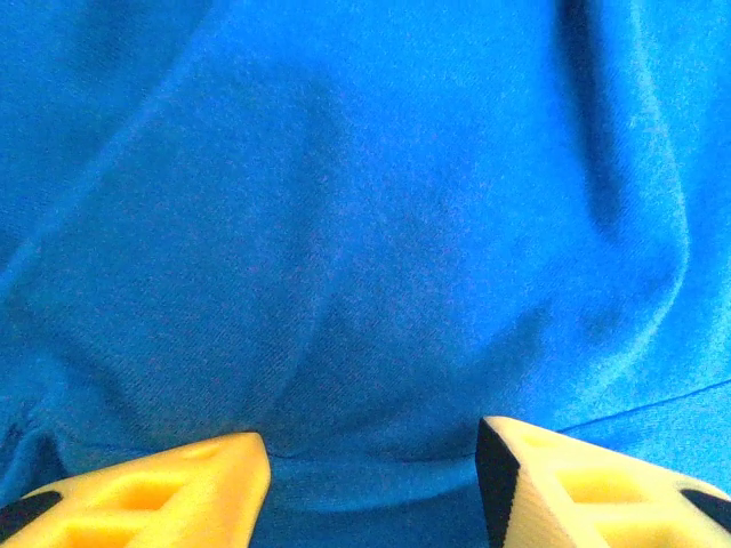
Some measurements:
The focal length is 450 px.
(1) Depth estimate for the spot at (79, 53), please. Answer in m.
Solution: 0.077 m
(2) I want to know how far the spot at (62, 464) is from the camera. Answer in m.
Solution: 0.086 m
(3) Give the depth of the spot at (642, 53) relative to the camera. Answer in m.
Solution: 0.102 m
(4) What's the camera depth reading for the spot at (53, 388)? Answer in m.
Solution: 0.084 m
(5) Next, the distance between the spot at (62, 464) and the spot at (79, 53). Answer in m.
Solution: 0.076 m
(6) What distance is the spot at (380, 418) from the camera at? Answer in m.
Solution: 0.099 m
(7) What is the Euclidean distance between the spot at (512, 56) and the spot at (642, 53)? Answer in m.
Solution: 0.033 m
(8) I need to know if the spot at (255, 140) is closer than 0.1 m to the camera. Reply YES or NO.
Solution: YES
